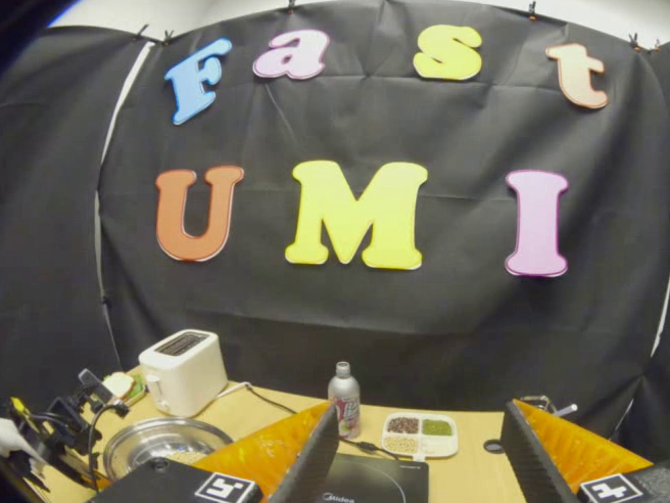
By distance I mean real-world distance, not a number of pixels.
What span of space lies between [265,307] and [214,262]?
0.212m

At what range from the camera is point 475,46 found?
0.751 m

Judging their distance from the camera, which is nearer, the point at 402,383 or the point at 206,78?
the point at 402,383

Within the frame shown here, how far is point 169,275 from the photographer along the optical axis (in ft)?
3.157

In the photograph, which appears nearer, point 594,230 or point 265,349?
point 594,230

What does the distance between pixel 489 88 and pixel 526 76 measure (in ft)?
0.431

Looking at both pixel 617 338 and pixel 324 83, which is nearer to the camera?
pixel 617 338

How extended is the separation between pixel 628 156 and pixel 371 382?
102.3cm

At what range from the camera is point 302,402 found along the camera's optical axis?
0.741 metres

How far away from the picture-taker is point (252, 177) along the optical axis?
2.929 ft

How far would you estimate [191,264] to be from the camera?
36.91 inches

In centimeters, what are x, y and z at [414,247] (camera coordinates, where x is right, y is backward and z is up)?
(19.1, -78.5, 1.1)

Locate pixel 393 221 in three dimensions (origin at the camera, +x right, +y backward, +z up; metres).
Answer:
(0.143, -0.803, 0.085)

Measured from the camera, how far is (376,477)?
40.1 cm

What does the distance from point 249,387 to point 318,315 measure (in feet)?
0.977

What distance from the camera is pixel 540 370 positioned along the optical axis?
67.5 cm

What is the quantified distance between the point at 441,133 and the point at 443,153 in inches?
2.70

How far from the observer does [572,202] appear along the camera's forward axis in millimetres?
656

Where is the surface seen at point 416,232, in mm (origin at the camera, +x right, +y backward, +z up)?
(196, -786, 54)

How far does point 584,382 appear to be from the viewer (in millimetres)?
630

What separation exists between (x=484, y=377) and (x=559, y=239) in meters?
0.449
